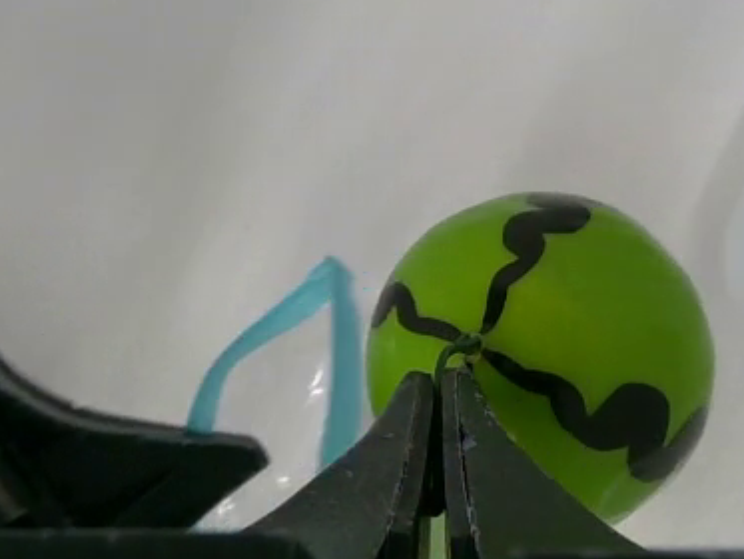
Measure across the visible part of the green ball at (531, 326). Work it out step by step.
Actual span ~ 7.3 cm
Edges: (396, 265), (707, 407)
Span in the image = sqrt((707 - 396)**2 + (407 - 265)**2) = 342 px
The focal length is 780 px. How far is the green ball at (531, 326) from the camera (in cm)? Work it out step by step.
Distance = focal length * actual span / span in the image = 780 * 7.3 / 342 = 16.6 cm
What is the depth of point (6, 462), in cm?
28.3
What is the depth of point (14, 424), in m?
0.291
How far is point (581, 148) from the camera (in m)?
0.444
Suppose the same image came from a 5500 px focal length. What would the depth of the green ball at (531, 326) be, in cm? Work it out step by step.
Distance = focal length * actual span / span in the image = 5500 * 7.3 / 342 = 117.4 cm
